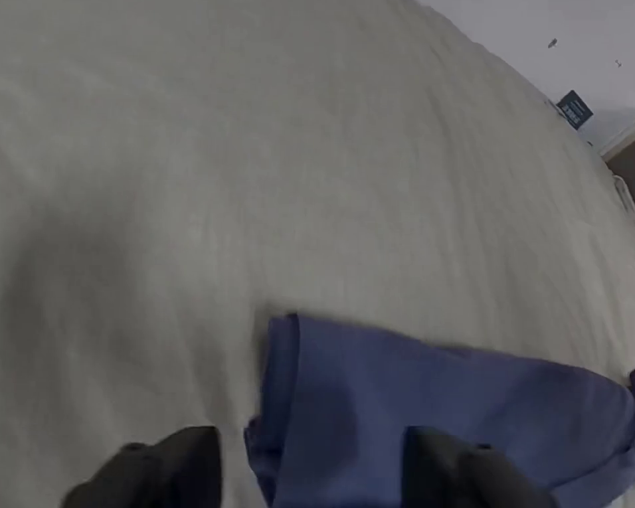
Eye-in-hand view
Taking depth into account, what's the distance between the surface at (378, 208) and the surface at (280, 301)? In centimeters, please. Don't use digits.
eleven centimetres
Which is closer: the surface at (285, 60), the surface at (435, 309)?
the surface at (435, 309)
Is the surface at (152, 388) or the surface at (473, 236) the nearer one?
the surface at (152, 388)
